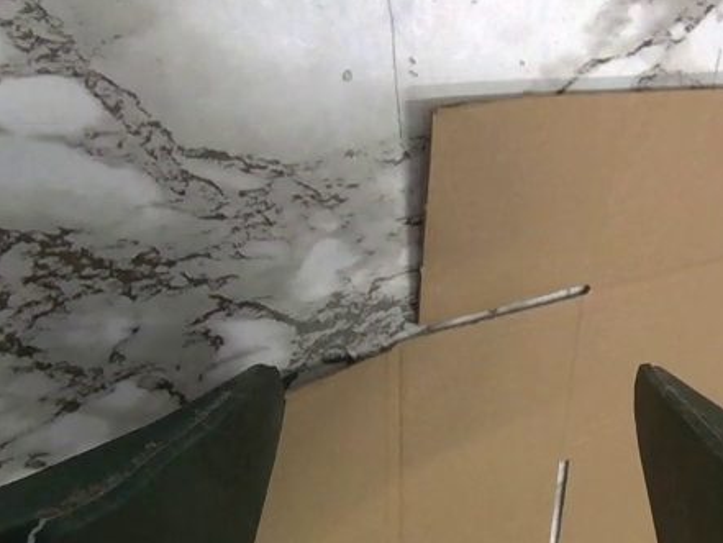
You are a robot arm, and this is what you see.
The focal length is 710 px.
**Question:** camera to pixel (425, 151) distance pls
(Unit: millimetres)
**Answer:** 165 mm

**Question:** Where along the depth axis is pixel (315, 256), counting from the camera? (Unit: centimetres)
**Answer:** 16.1 cm

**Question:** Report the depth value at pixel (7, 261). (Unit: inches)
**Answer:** 5.3 in

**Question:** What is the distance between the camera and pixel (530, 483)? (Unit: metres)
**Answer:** 0.221 m

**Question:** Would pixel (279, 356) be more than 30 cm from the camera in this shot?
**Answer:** Nope

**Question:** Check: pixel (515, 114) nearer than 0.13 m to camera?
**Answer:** Nope

